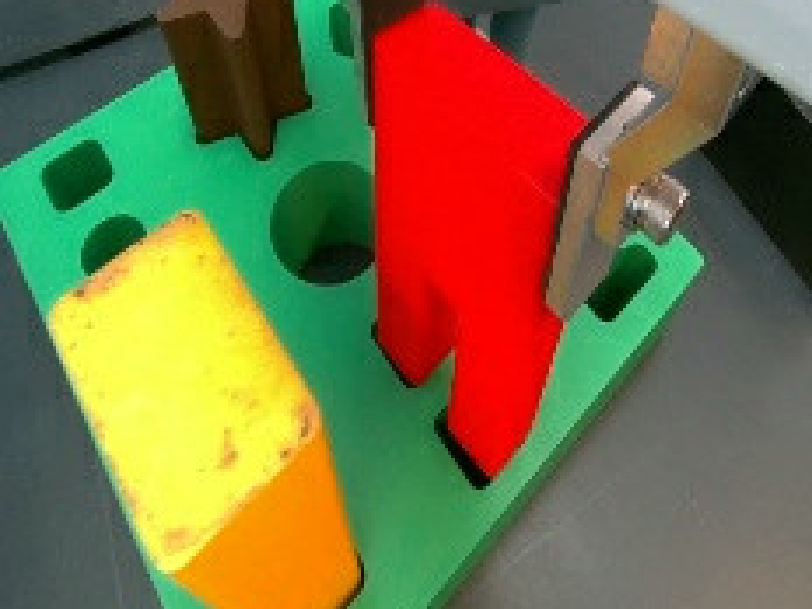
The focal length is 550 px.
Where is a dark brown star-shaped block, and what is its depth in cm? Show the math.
Location: (229, 36)
Opposite edges: (176, 65), (295, 37)
Size in the image = √((295 - 176)² + (65 - 37)²) = 122 px
Actual size ≈ 5.1 cm
Depth = focal length · actual size / size in the image = 550 · 5.1 / 122 = 23.0 cm
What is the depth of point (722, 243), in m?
0.313
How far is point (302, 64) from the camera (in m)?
0.284
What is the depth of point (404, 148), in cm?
15.6
